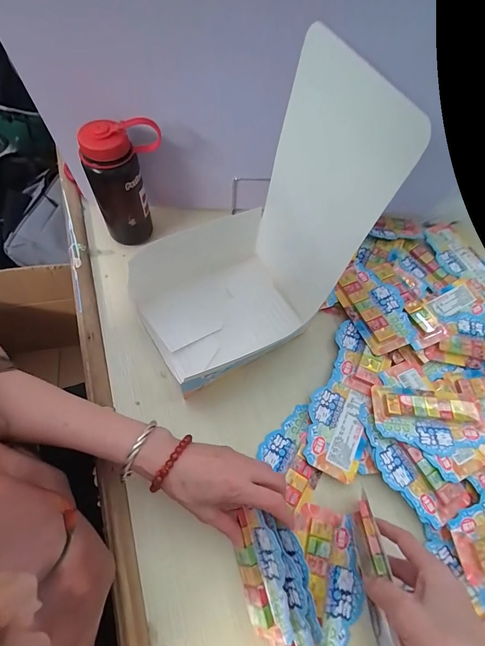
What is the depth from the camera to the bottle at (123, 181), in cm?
44.8
